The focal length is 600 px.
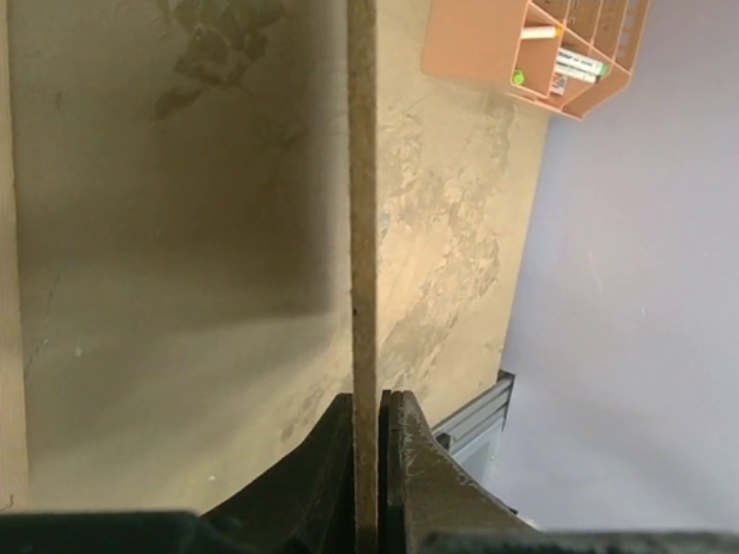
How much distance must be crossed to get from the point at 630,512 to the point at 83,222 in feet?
2.71

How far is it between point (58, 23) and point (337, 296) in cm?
29.1

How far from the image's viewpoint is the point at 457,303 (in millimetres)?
720

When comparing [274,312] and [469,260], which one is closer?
[274,312]

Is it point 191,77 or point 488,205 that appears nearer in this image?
point 191,77

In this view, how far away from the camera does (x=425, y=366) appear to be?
0.70 meters

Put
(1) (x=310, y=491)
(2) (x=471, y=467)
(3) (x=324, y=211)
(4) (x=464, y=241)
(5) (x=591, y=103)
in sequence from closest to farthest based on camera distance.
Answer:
1. (1) (x=310, y=491)
2. (3) (x=324, y=211)
3. (4) (x=464, y=241)
4. (5) (x=591, y=103)
5. (2) (x=471, y=467)

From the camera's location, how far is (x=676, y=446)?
784mm

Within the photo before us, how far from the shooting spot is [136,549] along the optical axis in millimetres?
32

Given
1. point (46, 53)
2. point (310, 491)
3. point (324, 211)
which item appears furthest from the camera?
point (324, 211)

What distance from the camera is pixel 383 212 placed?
54.5cm

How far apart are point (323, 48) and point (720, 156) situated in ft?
1.73

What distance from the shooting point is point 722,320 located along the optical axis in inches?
28.55

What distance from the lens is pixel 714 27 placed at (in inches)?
26.94

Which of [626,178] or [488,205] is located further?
[626,178]

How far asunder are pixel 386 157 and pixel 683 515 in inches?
26.03

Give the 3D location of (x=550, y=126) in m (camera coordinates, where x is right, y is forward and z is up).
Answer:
(0.251, 0.823, 0.207)

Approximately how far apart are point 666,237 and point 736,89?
0.624 feet

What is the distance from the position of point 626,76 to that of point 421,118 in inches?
12.91

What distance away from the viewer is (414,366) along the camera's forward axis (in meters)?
0.68

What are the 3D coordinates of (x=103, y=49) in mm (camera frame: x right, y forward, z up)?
(-133, 315, 114)

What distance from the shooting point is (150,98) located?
0.34 meters

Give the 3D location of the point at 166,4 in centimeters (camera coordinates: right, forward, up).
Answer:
(-10.8, 33.5, 14.5)
